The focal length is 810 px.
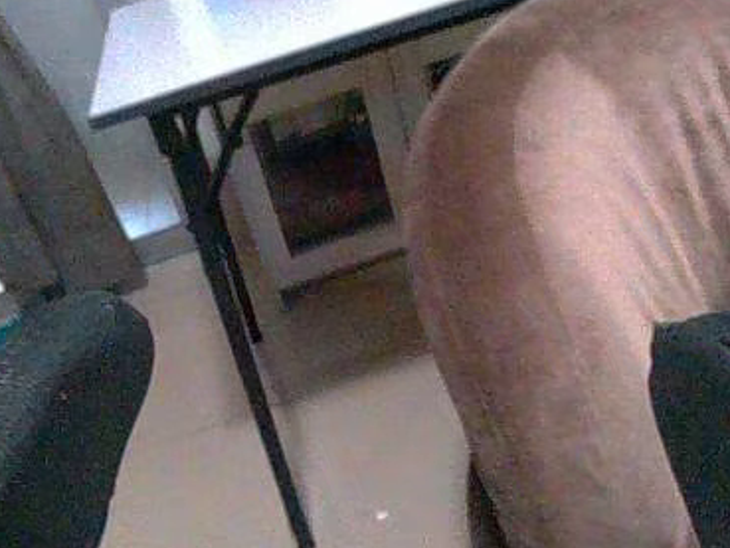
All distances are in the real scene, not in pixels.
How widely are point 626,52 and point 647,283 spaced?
0.637ft

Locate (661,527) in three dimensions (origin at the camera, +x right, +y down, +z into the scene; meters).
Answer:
(0.189, 0.162, 0.520)

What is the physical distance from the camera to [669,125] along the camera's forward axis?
66.6 cm

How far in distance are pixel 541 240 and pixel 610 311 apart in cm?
6.3

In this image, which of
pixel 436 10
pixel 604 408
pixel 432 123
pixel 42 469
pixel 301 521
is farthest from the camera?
pixel 301 521

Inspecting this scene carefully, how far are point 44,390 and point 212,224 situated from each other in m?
0.811

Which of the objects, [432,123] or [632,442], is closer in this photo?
[632,442]

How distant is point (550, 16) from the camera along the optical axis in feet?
2.262

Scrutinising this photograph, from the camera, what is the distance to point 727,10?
2.268ft

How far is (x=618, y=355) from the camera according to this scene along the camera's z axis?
51.3cm

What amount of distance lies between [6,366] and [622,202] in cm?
59.5

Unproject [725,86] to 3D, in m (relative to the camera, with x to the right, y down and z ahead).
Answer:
(0.299, -0.156, 0.681)

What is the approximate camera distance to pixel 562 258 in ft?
1.738

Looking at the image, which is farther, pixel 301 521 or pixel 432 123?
pixel 301 521

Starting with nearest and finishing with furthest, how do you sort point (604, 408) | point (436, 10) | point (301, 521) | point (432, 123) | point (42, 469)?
point (42, 469) → point (604, 408) → point (432, 123) → point (436, 10) → point (301, 521)

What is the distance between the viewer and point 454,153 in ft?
1.955

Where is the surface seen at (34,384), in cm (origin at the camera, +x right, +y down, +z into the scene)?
(-2.9, 1.0, 7.0)

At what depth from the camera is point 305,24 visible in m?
0.849

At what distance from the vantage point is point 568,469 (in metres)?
0.487

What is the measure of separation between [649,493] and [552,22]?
0.390 meters

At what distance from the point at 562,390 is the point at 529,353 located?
3.0 centimetres

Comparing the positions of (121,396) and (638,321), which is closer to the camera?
(121,396)

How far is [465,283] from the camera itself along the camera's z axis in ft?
1.734
